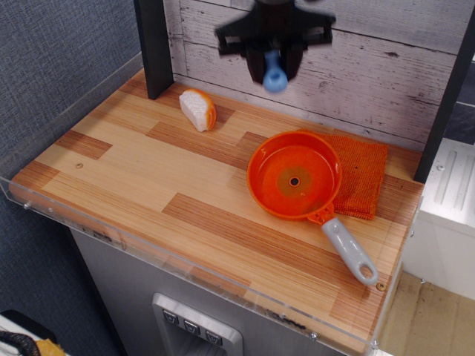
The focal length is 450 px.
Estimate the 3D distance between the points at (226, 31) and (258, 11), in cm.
4.1
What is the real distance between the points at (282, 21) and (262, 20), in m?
0.017
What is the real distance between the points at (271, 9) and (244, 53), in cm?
6.0
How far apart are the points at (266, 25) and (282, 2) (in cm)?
3.4
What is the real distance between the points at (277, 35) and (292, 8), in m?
0.029
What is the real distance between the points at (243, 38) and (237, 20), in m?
0.020
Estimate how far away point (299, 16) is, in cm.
39.2
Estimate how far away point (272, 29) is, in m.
0.377
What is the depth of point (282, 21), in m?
0.371
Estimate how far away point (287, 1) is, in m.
0.343
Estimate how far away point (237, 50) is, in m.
0.406
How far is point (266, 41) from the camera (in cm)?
40.6
